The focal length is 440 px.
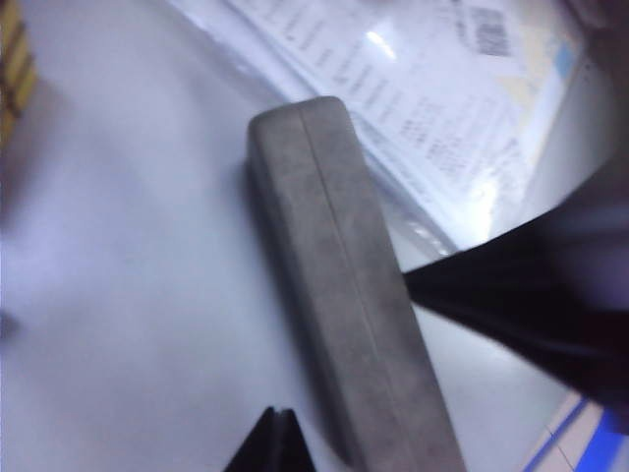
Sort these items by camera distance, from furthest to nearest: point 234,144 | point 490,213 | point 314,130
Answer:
point 490,213 > point 234,144 > point 314,130

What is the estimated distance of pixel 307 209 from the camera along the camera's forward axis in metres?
0.139

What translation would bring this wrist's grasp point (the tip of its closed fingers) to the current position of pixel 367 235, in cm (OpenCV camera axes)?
(2.3, -3.8, 4.8)

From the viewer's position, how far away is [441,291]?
0.152m

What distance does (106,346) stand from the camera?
0.165 metres

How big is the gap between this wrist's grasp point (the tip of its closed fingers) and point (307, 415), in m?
0.112

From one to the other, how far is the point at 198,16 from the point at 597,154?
0.279 meters

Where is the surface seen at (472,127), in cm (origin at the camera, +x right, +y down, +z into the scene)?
(8.4, -6.1, 25.0)

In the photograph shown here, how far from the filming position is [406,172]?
0.751 ft

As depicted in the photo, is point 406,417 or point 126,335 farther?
point 126,335

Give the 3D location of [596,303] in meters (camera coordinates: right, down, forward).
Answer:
(0.073, 0.018, 0.119)

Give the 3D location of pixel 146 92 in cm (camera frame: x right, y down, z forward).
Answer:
(-7.1, -5.8, 18.1)

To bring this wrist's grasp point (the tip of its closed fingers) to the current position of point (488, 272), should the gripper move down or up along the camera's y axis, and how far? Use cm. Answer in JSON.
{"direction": "up", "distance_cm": 2.6}

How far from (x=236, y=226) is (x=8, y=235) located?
0.265ft

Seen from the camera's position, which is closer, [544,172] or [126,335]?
[126,335]

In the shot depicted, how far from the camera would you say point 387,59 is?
0.747ft

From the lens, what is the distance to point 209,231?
0.612ft

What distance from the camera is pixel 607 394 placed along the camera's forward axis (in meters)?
0.140

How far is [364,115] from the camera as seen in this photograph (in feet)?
0.722

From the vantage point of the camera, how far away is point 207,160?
0.189 metres

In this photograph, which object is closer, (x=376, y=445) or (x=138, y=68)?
(x=376, y=445)

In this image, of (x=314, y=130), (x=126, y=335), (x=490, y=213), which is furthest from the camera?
(x=490, y=213)

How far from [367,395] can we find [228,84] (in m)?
0.141

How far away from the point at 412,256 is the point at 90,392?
0.512 ft

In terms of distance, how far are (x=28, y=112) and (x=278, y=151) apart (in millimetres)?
96

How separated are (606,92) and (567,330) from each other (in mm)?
282

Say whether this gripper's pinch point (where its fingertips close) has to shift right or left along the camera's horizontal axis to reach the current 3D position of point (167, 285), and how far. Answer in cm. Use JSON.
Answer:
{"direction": "left", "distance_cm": 5.2}
